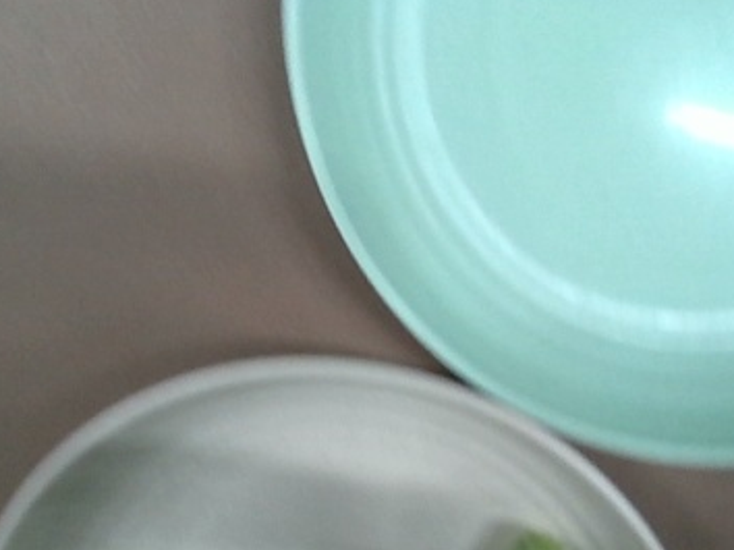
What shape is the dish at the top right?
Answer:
It is round, though only part of it is in view.
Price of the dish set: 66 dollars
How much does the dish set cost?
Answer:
The dish set costs 66 dollars.
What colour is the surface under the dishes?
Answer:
The surface is a greyish brown.
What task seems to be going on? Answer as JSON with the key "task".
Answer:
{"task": "unclear, possibly handling dishes or moving a green item between them"}
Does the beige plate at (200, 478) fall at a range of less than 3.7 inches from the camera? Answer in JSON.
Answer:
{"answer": false}
